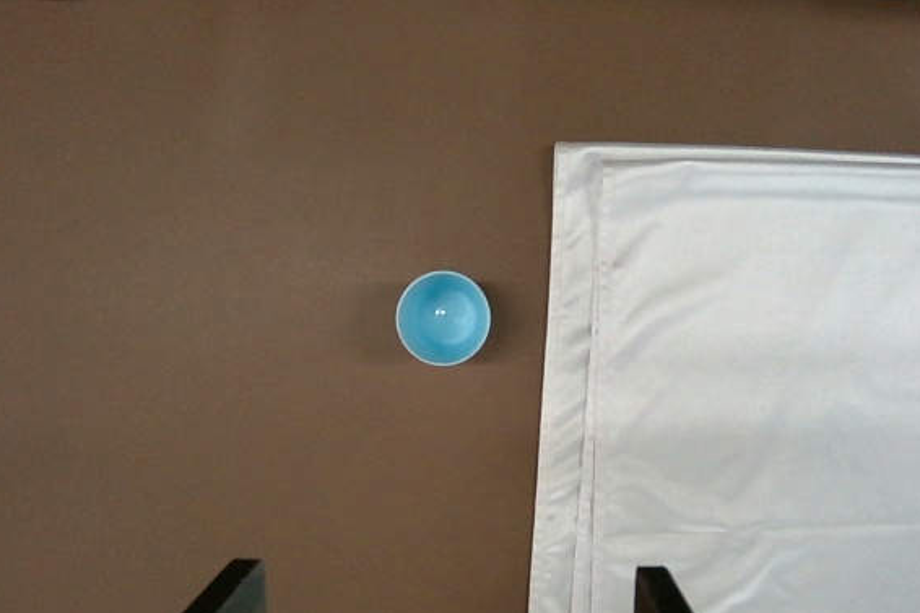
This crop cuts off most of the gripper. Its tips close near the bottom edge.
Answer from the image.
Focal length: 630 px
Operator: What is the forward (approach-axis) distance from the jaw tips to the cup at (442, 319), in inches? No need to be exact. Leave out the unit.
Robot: 17
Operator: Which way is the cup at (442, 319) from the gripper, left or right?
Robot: left
